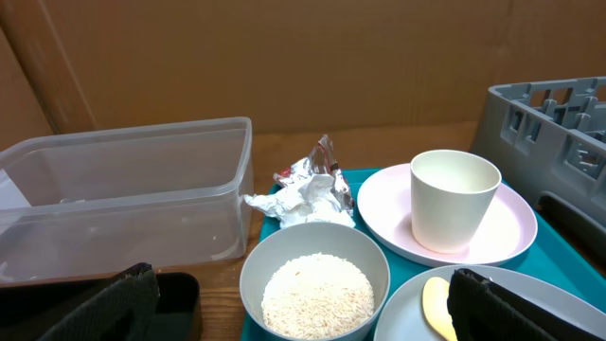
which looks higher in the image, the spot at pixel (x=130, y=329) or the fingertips In the image, the fingertips appear higher than the spot at pixel (x=130, y=329).
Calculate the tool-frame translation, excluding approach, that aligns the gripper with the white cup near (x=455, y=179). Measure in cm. Move the gripper 15.6 centimetres to the right and 7.4 centimetres down.
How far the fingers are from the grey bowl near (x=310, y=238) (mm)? I estimate 209 millimetres.
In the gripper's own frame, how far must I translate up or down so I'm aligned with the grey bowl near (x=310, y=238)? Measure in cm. In the tool frame, the vertical correction needed to align with the grey bowl near (x=310, y=238) is 11.9 centimetres down.
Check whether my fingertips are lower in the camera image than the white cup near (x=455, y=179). Yes.
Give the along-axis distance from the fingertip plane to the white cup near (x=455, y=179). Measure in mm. Roughly 209 millimetres ahead of the tips.
